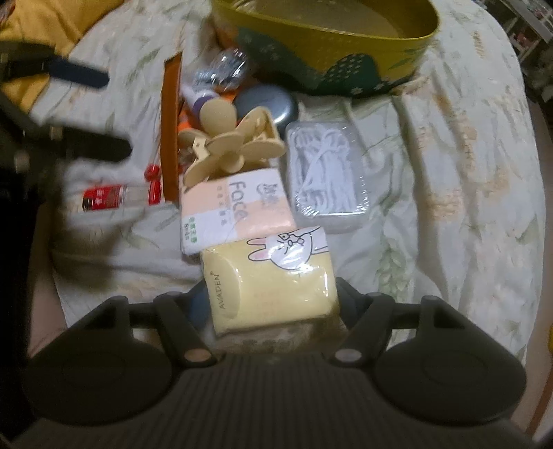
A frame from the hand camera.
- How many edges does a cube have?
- Twelve
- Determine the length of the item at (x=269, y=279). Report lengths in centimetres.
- Maybe 6.2 centimeters.
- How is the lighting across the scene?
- The scene is lit unevenly, with small bright spots scattered over the cloth and deep shadows at the edges.
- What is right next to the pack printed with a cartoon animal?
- A pale pink pack with dark lettering is right next to it.
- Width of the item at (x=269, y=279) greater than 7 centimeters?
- no
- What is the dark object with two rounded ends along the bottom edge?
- Part of the gripper
